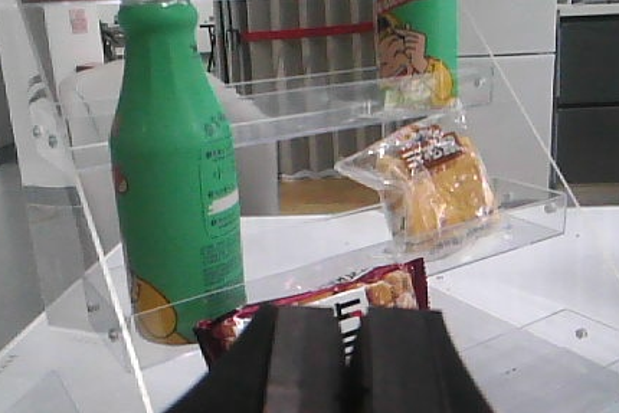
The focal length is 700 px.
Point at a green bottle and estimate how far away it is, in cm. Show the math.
Location: (172, 150)
Endpoints: (112, 153), (232, 139)
Span in pixels = √((232 - 112)² + (153 - 139)²) = 121 px
True span ≈ 6.3 cm
Depth = focal length × true span / span in pixels = 700 × 6.3 / 121 = 36.4 cm
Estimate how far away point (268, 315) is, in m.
0.111
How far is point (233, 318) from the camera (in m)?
0.359
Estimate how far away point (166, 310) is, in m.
0.380
